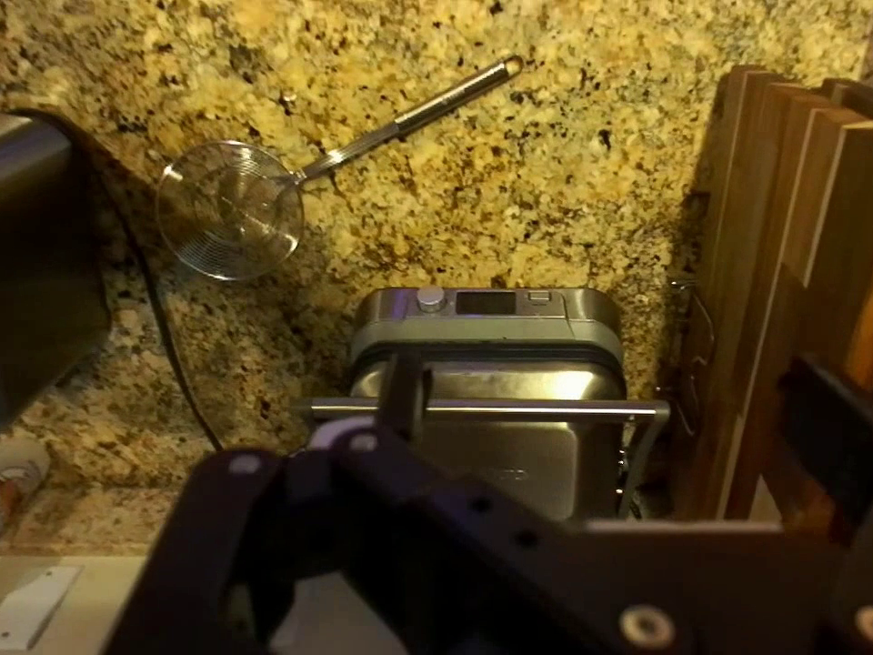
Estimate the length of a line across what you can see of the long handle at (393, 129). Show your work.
Real size ≈ 26.0 cm
Edge pixels: (297, 181), (522, 61)
Size in the image = sqrt((522 - 297)^2 + (181 - 61)^2) = 255 px
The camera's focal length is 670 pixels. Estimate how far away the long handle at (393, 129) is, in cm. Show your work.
Depth = focal length * real size / size in the image = 670 * 26.0 / 255 = 68.3 cm
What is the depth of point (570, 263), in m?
0.743
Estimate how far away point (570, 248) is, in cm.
73.4
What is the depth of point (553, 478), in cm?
70.1
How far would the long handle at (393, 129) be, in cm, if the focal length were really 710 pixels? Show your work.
Depth = focal length * real size / size in the image = 710 * 26.0 / 255 = 72.4 cm
